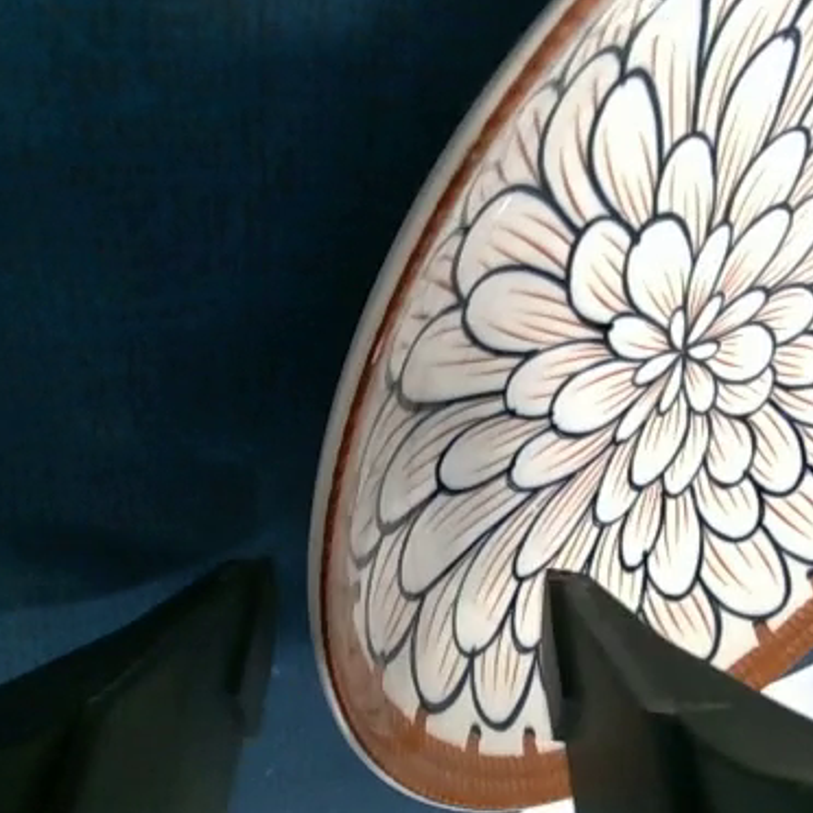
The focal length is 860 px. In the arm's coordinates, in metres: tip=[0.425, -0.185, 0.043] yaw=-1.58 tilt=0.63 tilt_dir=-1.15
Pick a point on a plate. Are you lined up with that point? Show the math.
Plate: pixel (731, 272)
Going straight down, the gripper lands at: (387, 568)
Error right in the picture ≈ 0.089 m
Error up in the picture ≈ 0.033 m
Picture right, in the arm's axes = (cos(yaw), sin(yaw)) = (cos(-1.58), sin(-1.58)) = (-0.009, -1.000)
Picture up, in the arm's axes = (-sin(yaw), cos(yaw)) = (1.000, -0.009)
Move = error right × picture right + error up × picture up = 0.089 × (-0.009, -1.000) + 0.033 × (1.000, -0.009) = (0.032, -0.089) m
New position = tip + move = (0.425, -0.185) + (0.032, -0.089) = (0.457, -0.274) m
Distance to move = √(0.032² + (-0.089)²) = 0.095 m
Lined up (within 0.02 m)? 0.095 ≥ 0.02, so no
